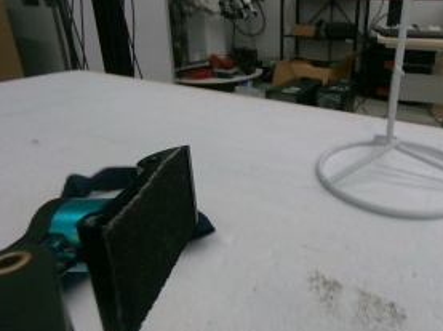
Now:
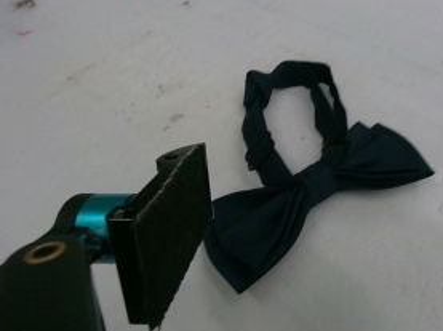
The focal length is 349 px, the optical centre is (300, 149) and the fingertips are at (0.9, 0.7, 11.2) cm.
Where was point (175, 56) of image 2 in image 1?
[3, 177]
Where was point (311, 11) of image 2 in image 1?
[150, 142]
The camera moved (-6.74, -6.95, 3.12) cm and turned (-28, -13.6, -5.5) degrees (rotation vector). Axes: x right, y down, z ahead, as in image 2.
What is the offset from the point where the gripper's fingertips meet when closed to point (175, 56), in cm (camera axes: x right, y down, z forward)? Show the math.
Same point in image 1: (3, 177)
Lens distortion: small
Without the rotation = (3, 177) rotated by (28, 13.6, 5.5) degrees = (111, -17)
Shift in y = -17 − 56 = -73 px
Pixels from centre = -17 − 149 = -166 px
Depth = (focal length × move down − pixels from centre × move ahead) / shift = (349 × (-6.95) − (-166) × 3.12) / (-73) = (-2425.55 − (-517.92)) / (-73) = -1907.63 / (-73) = 26.1 cm
Right of the camera = (x − centre x) × depth / focal length = (175 − 300) × 26.1 / 349 = -9.3 cm
Down from the camera = (y − centre y) × depth / focal length = (56 − 149) × 26.1 / 349 = -7.0 cm
From the fingertips = (right, down, depth) − fingertips = (-9.3, -7.0, 26.1) − (0.9, 0.7, 11.2) = (-10.2, -7.7, 14.9) cm
Between the fingers? no
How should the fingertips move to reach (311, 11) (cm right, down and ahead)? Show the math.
Same point in image 1: (150, 142)
Lens distortion: small
Without the rotation = (150, 142) rotated by (28, 13.6, 5.5) degrees = (238, -51)
Shift in x = 238 − 311 = -73 px
Pixels from centre = 238 − 300 = -62 px
Depth = (focal length × move right − pixels from centre × move ahead) / shift = (349 × (-6.74) − (-62) × 3.12) / (-73) = (-2352.26 − (-193.44)) / (-73) = -2158.82 / (-73) = 29.6 cm
Right of the camera = (x − centre x) × depth / focal length = (311 − 300) × 29.6 / 349 = 0.9 cm
Down from the camera = (y − centre y) × depth / focal length = (11 − 149) × 29.6 / 349 = -11.7 cm
From the fingertips = (right, down, depth) − fingertips = (0.9, -11.7, 29.6) − (0.9, 0.7, 11.2) = (0.0, -12.4, 18.4) cm
Between the fingers? no
